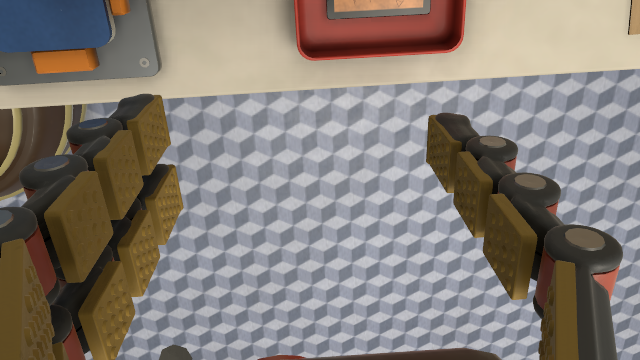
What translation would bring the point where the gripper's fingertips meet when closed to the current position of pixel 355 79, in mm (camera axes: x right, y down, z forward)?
(30, -61, 165)

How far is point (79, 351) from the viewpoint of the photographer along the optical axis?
115 millimetres

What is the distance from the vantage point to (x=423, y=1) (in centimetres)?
30.9

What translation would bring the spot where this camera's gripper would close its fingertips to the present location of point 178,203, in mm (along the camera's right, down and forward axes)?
(-45, 14, 17)

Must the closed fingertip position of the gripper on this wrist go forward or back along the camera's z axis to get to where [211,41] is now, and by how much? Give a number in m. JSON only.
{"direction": "forward", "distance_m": 0.151}

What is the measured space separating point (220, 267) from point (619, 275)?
114.9 cm

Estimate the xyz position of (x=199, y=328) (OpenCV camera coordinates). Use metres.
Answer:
(-0.354, 0.437, 1.494)

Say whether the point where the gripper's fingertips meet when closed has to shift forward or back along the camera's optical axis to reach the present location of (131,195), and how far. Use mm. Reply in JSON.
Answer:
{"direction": "back", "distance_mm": 28}

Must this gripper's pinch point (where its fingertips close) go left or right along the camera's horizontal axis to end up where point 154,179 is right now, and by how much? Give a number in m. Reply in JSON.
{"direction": "left", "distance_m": 0.049}

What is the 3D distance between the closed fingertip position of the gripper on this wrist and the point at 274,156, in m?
1.110

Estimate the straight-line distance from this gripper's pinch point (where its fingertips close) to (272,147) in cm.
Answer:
110.1

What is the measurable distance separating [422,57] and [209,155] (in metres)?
0.994

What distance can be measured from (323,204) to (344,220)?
75 millimetres

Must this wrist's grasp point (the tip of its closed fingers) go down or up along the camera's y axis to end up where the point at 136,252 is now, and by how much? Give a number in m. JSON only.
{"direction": "down", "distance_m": 0.025}

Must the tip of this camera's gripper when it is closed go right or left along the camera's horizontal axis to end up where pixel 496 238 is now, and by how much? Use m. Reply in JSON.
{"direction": "right", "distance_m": 0.049}

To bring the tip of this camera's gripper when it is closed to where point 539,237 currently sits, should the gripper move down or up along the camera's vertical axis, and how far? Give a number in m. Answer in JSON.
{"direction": "down", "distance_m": 0.019}

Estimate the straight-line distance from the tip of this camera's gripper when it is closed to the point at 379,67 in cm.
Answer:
18.2

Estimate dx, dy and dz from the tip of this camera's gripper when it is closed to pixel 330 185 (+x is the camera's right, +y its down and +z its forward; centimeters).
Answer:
(3.3, 2.0, 114.4)

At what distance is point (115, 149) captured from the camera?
0.131 m

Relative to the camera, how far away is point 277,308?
1.475 metres
